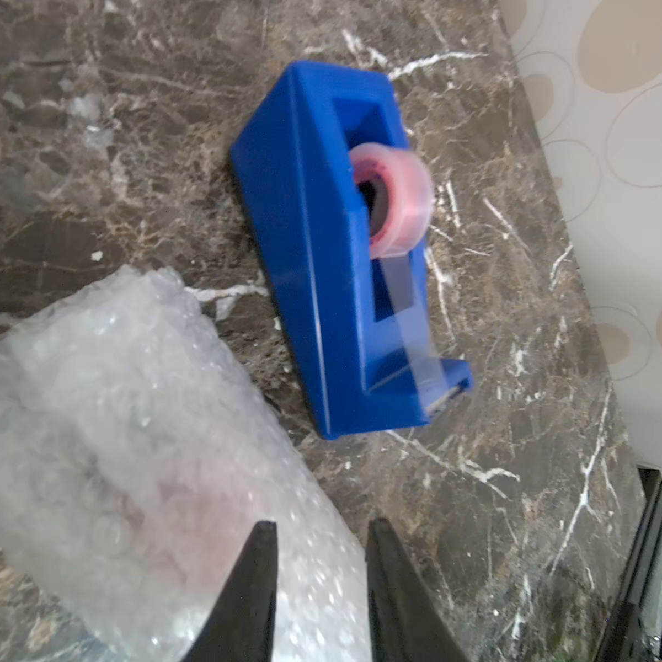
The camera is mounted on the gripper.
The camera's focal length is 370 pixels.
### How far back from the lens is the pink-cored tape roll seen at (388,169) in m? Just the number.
0.147

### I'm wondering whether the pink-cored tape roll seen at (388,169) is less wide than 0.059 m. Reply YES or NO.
YES

